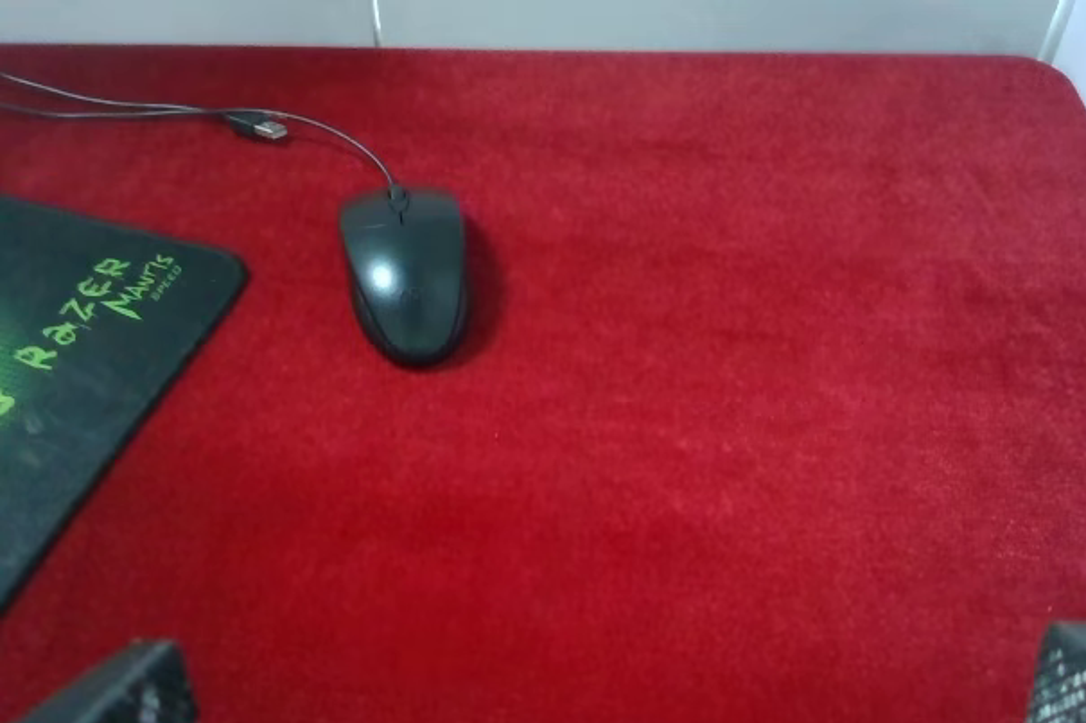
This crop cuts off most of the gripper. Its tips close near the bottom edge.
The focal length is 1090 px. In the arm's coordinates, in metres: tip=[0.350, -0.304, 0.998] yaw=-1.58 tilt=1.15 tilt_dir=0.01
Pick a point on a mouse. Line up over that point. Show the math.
Mouse: at (404, 270)
Where the gripper would land: below the picture
Error right in the picture ≈ -0.073 m
Error up in the picture ≈ 0.318 m
Picture right, in the arm's axes = (cos(yaw), sin(yaw)) = (cos(-1.58), sin(-1.58)) = (-0.009, -1.000)
Picture up, in the arm's axes = (-sin(yaw), cos(yaw)) = (1.000, -0.009)
Move = error right * picture right + error up * picture up = -0.073 * (-0.009, -1.000) + 0.318 * (1.000, -0.009) = (0.319, 0.070) m
Goal = tip + move = (0.350, -0.304) + (0.319, 0.070) = (0.669, -0.234) m
Length of the move = sqrt(0.319^2 + 0.070^2) = 0.327 m
Lined up before the move (within 0.02 m)? 0.327 >= 0.02, so no
